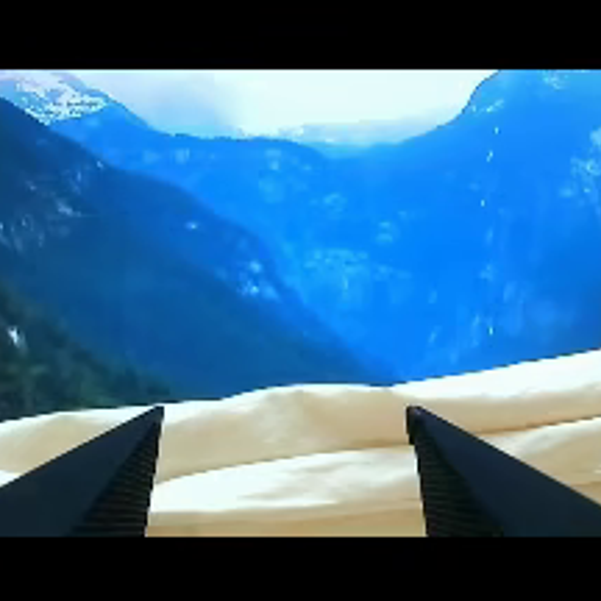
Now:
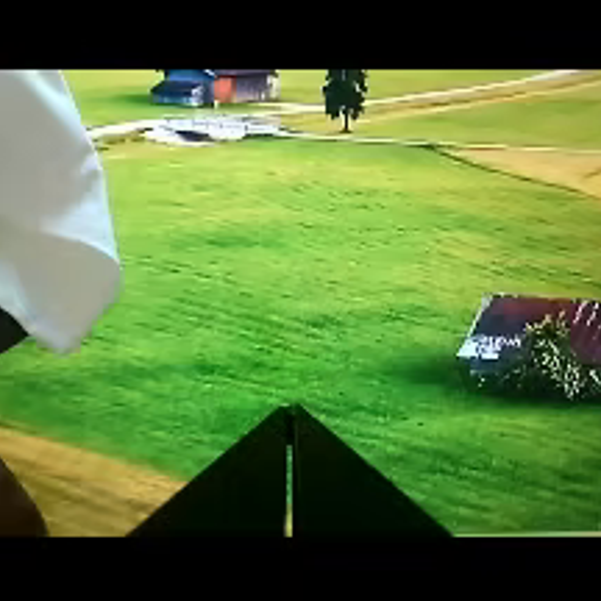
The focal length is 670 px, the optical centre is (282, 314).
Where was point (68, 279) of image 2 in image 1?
out of view
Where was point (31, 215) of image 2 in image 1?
out of view
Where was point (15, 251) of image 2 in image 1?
out of view
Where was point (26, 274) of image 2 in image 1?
out of view
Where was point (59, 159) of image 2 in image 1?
out of view
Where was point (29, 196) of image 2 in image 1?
out of view
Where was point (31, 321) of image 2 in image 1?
out of view
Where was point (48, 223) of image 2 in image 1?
out of view
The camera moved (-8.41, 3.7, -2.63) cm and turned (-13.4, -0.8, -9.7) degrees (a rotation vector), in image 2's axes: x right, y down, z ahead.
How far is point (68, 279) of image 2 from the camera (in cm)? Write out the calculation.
In image 1: out of view, so can't triangulate
Depth ≈ 37.5 cm
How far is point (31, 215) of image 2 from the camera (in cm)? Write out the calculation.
In image 1: out of view, so can't triangulate
Depth ≈ 36.4 cm
